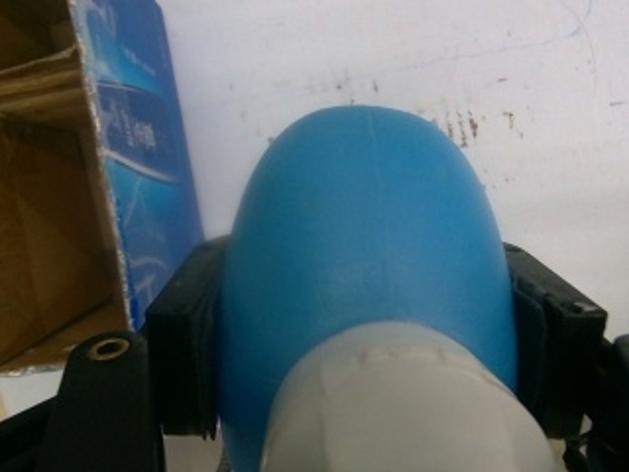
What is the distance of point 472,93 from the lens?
14.95 inches

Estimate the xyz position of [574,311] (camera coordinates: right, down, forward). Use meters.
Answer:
(0.047, 0.014, 0.076)

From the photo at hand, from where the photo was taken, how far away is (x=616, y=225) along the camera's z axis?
1.299 ft

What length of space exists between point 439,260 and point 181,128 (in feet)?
1.108

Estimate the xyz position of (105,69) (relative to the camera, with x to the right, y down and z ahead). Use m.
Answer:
(-0.115, -0.091, 0.232)

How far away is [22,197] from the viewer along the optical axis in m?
0.287

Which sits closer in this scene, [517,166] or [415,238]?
[415,238]

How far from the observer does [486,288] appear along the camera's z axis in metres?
0.083

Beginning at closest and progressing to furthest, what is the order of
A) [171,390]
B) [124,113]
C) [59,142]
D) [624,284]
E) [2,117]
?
1. [171,390]
2. [124,113]
3. [2,117]
4. [59,142]
5. [624,284]

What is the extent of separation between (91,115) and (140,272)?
0.291 ft

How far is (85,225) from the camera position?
358 mm

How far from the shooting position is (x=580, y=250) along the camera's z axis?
0.398 meters

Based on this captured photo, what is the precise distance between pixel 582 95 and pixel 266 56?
0.286 meters

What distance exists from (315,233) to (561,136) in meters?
0.391

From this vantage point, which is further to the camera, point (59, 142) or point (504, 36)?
point (504, 36)

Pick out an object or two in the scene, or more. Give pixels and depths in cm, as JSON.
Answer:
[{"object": "blue bottle", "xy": [364, 236], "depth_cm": 7.7}, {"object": "white sheet", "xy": [486, 59], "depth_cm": 37.7}, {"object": "open blue box", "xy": [24, 197], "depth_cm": 28.9}]

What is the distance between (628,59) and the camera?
1.243 ft

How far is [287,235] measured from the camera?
80mm
